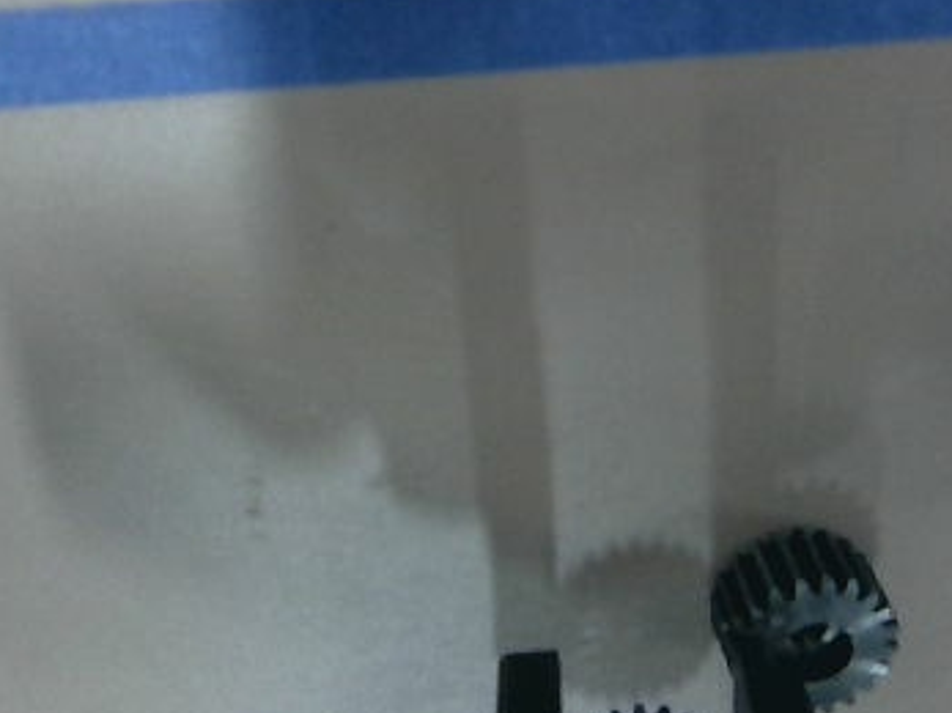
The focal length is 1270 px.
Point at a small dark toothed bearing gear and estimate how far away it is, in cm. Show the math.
Location: (799, 588)
Endpoints: (738, 554), (891, 665)
Size in the image = sqrt((891 - 738)**2 + (665 - 554)**2) = 189 px
Actual size ~ 2.3 cm
Depth = focal length * actual size / size in the image = 1270 * 2.3 / 189 = 15.5 cm
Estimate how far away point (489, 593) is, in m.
0.156
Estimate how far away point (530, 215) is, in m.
0.136
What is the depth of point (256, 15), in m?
0.124
